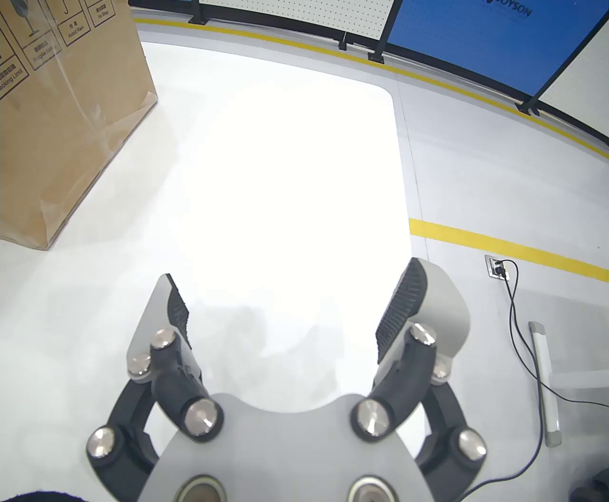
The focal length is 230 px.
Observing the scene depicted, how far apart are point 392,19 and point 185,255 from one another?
2.38 meters

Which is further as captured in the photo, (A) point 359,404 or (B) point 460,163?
(B) point 460,163

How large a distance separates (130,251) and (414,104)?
1.97m

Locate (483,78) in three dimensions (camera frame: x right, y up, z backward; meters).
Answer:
(1.663, 1.544, -1.834)

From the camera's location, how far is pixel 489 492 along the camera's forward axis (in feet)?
2.07

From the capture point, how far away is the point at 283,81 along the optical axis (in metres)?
0.35

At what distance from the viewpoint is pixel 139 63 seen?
24.0 cm

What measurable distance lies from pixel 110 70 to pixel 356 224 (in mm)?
293

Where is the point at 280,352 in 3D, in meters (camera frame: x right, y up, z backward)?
(-0.013, -0.082, -0.186)

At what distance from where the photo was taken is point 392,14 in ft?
5.06

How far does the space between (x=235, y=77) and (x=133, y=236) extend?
28.6 cm

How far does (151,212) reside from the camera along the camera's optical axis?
225mm

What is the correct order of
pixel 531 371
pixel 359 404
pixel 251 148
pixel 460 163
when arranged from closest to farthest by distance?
pixel 359 404
pixel 251 148
pixel 531 371
pixel 460 163

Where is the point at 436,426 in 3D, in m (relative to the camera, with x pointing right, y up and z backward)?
(0.046, -0.057, -0.073)

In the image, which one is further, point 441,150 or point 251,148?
point 441,150

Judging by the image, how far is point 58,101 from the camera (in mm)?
168

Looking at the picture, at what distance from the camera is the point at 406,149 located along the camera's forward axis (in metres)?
1.31

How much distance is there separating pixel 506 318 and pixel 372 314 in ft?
3.65

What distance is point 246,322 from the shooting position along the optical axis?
193mm

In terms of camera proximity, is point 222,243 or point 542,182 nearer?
point 222,243

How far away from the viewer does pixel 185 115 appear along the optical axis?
0.29 metres

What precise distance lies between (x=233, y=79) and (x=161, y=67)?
0.11m

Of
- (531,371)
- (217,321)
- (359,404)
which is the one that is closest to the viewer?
(359,404)
